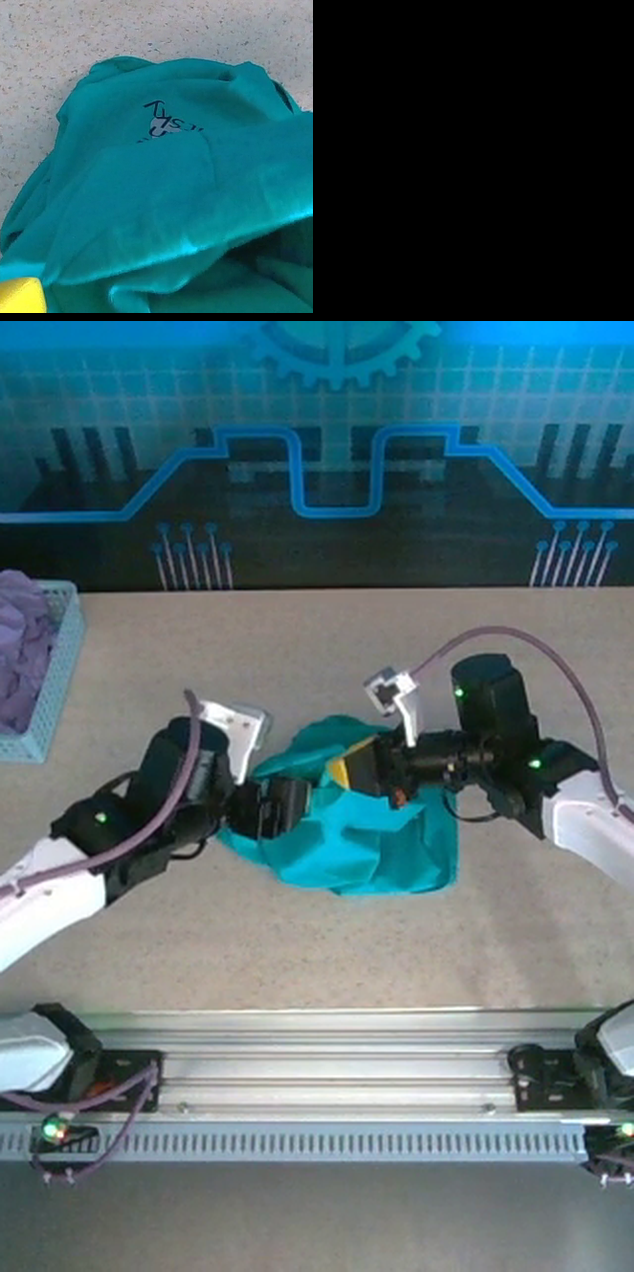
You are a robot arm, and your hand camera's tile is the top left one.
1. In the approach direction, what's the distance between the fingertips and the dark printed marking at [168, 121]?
Around 8.8 inches.
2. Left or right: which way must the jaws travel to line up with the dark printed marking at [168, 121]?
Left.
